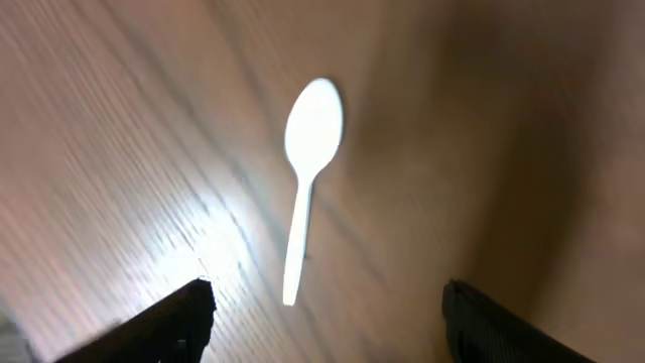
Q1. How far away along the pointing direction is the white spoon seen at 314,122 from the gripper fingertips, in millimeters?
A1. 164

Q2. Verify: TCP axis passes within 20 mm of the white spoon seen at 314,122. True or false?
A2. True

